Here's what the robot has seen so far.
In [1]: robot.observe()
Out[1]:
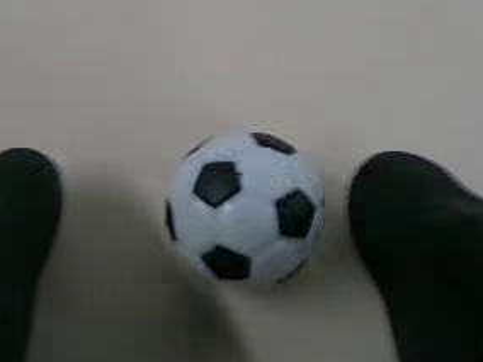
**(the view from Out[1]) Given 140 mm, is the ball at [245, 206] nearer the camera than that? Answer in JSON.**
{"value": true}

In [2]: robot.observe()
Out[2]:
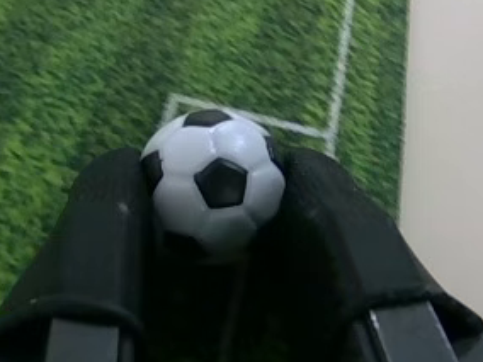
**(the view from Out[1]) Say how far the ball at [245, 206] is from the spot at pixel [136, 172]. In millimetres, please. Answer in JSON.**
{"value_mm": 25}

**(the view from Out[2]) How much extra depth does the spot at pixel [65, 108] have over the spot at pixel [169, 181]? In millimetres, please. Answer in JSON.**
{"value_mm": 33}

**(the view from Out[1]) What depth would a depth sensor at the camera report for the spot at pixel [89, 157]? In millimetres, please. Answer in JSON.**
{"value_mm": 107}

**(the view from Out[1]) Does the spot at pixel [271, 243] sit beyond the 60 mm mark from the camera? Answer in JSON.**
{"value": true}

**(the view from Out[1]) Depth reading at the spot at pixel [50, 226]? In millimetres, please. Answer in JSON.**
{"value_mm": 95}

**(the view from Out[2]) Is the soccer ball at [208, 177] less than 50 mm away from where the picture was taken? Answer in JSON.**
{"value": false}

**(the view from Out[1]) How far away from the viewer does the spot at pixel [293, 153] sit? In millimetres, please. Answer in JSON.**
{"value_mm": 100}

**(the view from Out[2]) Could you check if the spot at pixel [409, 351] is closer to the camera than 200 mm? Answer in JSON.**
{"value": true}

